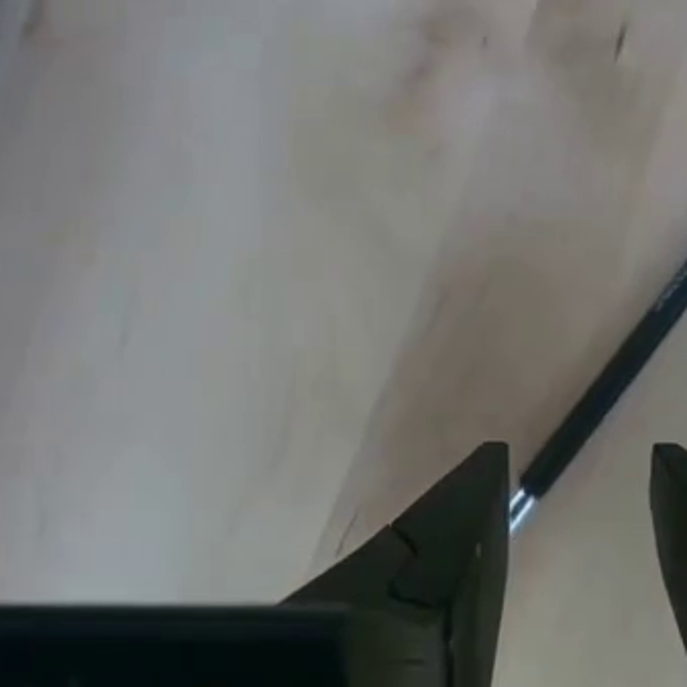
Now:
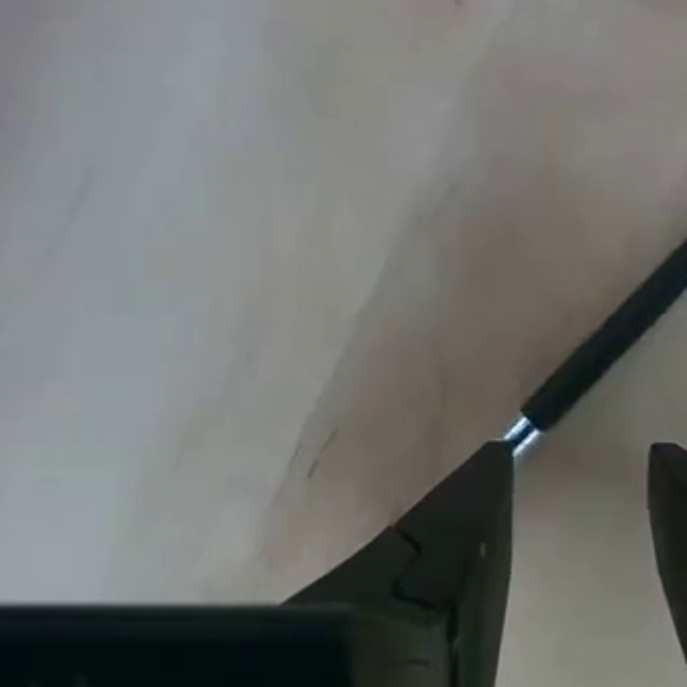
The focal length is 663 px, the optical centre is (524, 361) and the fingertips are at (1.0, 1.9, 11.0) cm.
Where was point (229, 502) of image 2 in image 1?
[278, 555]
